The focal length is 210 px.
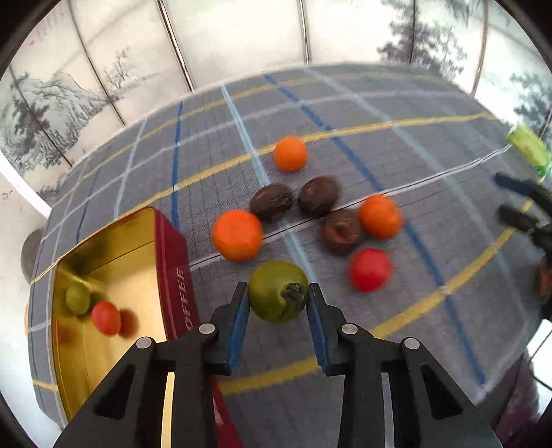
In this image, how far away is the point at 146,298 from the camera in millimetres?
167

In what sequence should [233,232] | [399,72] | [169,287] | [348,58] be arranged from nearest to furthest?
[169,287] → [233,232] → [399,72] → [348,58]

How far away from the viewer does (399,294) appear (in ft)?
0.462

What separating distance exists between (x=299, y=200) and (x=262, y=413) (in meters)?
0.174

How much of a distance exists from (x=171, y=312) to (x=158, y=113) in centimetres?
48.7

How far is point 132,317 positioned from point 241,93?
419mm

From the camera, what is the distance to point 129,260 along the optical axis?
0.624 feet

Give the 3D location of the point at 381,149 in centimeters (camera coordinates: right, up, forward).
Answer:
(12.8, 10.2, 22.3)

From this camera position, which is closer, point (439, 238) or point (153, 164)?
point (439, 238)

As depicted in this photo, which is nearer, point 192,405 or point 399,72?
point 192,405

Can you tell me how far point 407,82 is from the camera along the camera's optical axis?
0.347 meters

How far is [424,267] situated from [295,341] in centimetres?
12.2

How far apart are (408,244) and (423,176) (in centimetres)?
9.8

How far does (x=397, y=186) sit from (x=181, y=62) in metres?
0.851

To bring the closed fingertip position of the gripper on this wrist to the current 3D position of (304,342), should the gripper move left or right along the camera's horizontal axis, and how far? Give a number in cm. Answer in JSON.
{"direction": "right", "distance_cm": 2.0}

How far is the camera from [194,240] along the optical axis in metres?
0.193

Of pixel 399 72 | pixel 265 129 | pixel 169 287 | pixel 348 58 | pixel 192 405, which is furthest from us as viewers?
pixel 348 58

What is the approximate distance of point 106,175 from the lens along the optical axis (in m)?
0.299

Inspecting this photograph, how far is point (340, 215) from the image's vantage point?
0.161m

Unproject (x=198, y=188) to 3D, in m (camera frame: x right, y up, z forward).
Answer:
(-0.089, 0.051, 0.227)

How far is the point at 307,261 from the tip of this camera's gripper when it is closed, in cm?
4.6

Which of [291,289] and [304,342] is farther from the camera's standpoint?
[304,342]

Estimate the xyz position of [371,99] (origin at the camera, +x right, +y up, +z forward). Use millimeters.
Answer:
(167, 238, 295)

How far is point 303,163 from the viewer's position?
0.208 meters

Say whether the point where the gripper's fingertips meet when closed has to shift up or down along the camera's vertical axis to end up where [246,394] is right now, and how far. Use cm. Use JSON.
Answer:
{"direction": "down", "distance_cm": 8.2}

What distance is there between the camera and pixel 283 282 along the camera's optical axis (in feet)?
0.354

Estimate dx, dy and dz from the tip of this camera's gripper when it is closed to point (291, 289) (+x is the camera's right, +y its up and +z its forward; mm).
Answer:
(8, 6, -27)
